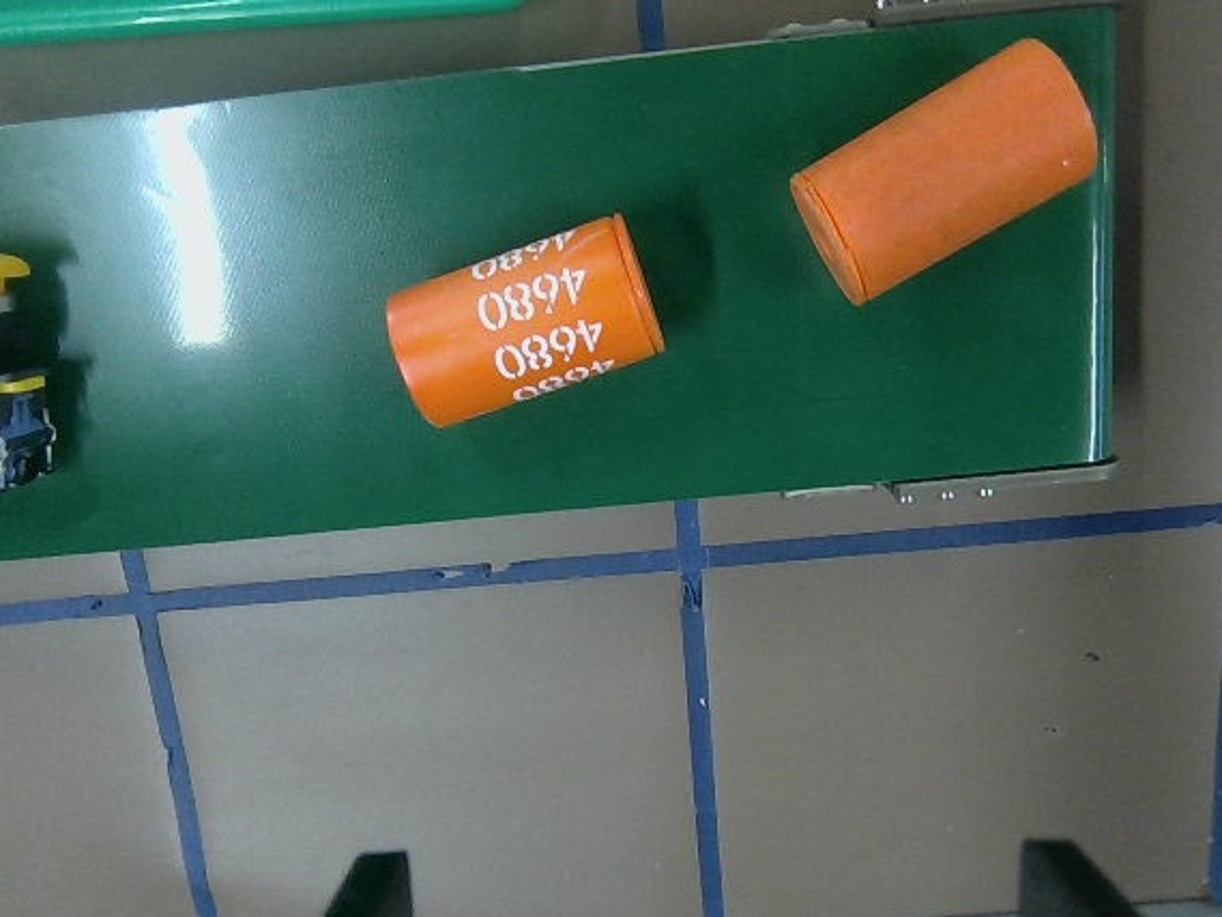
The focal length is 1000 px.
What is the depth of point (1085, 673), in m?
0.448
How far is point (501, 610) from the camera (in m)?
0.445
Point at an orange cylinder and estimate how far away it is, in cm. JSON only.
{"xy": [1001, 138], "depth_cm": 30.4}
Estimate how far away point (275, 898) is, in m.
0.486
